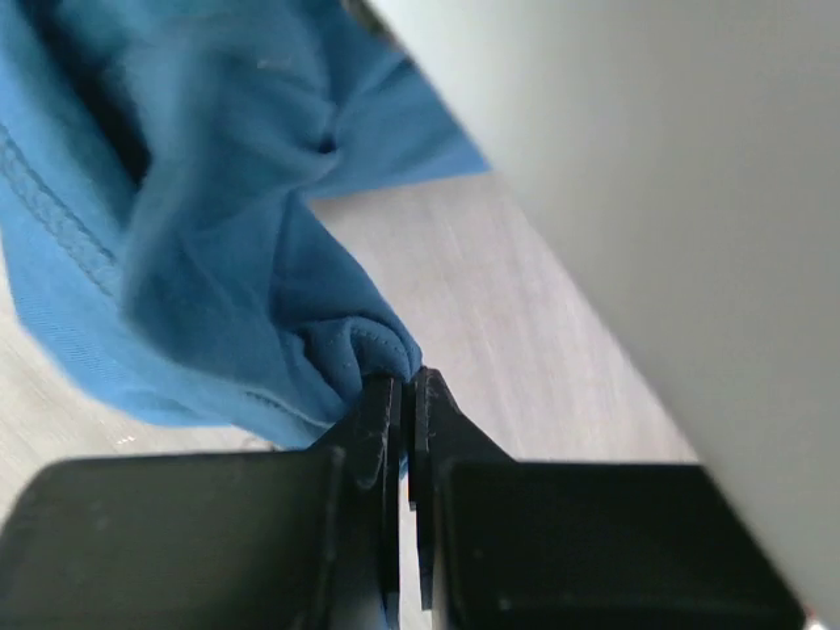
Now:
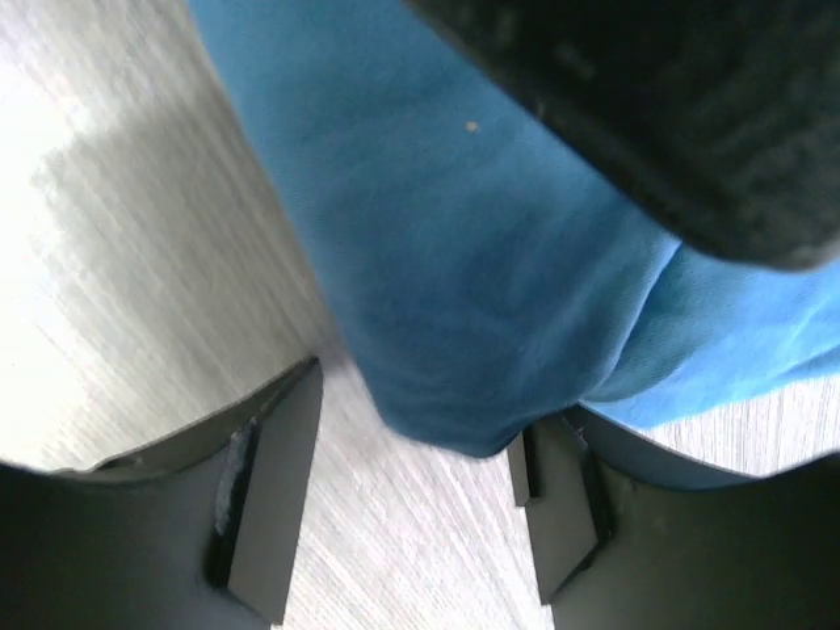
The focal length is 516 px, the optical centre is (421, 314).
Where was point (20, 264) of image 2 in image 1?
out of view
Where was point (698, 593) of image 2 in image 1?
on the gripper
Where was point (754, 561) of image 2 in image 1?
on the gripper
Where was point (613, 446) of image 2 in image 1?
on the gripper
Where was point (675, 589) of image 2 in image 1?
on the gripper
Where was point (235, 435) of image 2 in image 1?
on the gripper
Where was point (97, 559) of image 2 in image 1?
on the gripper
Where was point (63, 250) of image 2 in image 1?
out of view
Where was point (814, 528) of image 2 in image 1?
on the gripper
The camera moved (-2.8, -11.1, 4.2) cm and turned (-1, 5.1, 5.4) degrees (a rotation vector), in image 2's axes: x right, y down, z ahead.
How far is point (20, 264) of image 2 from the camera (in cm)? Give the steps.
Match in image 1: out of view, so can't triangulate
Estimated depth ≈ 11.2 cm
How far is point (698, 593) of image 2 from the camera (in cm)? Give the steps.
Match in image 1: it moves with the camera, so can't triangulate
Estimated depth ≈ 5.4 cm
